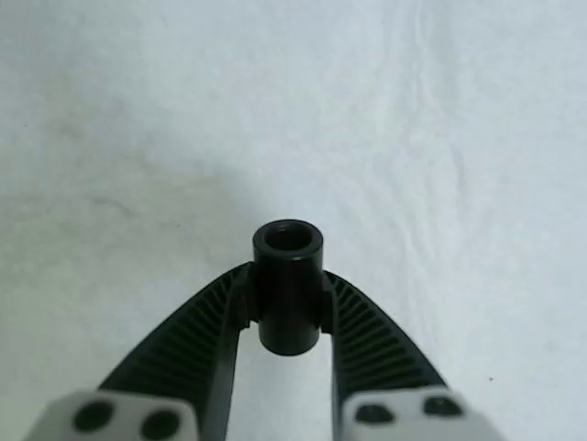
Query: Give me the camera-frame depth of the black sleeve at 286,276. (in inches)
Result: 4.6 in.
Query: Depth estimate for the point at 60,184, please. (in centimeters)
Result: 15.6 cm.
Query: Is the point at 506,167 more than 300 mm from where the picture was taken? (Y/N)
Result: N.
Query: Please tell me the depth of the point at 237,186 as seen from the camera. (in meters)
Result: 0.153 m.
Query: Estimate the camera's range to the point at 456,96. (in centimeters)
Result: 14.6 cm.
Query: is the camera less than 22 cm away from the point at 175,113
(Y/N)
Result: Y.
